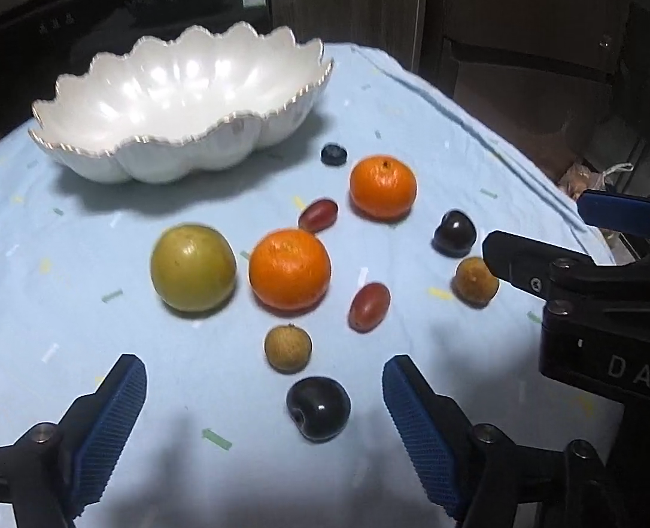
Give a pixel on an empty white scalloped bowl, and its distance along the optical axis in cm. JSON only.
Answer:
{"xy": [177, 105], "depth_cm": 35.3}

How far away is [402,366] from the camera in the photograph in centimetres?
10.6

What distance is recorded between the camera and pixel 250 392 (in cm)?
16.8

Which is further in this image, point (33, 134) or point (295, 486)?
point (33, 134)

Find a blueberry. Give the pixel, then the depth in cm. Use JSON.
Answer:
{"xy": [334, 154], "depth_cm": 28.5}

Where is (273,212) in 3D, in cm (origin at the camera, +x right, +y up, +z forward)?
(-3.5, 3.6, 25.2)

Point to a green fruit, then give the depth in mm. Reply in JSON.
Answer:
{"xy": [193, 268], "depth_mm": 174}

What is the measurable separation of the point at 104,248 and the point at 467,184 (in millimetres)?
281

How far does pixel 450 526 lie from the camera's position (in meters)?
0.128

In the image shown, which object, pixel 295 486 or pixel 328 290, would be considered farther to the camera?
pixel 328 290

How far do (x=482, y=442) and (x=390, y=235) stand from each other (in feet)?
0.586

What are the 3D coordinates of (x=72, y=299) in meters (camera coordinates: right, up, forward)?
(-0.159, -0.023, 0.194)

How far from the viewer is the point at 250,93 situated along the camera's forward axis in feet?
1.201

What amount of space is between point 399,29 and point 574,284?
76.0 centimetres

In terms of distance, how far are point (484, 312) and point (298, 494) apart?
0.467 feet

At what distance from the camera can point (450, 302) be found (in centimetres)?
20.8

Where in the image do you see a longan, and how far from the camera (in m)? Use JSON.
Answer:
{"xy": [286, 346], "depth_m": 0.167}

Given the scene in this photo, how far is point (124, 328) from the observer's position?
185 millimetres

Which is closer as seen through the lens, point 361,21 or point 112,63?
point 112,63

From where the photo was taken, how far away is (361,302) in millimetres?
190

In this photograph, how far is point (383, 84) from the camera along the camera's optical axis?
401 millimetres
